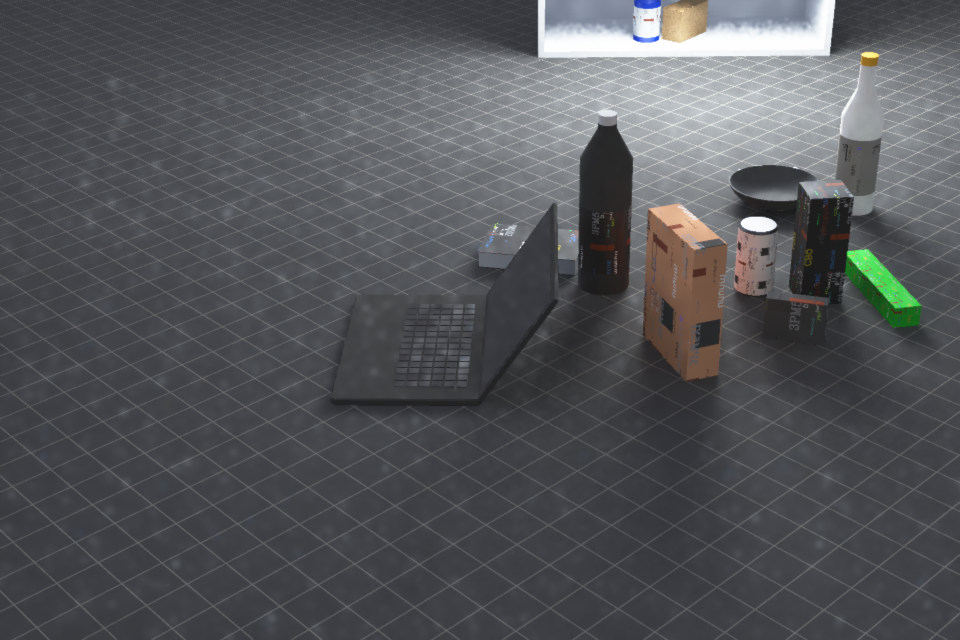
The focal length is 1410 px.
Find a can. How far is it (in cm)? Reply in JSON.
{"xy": [756, 256], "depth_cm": 234.5}
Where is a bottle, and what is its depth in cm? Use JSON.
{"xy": [861, 138], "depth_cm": 258.7}
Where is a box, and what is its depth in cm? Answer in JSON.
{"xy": [882, 289], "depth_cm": 232.1}
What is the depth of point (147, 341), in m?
2.292
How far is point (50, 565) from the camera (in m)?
1.792
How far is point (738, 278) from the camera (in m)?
2.385
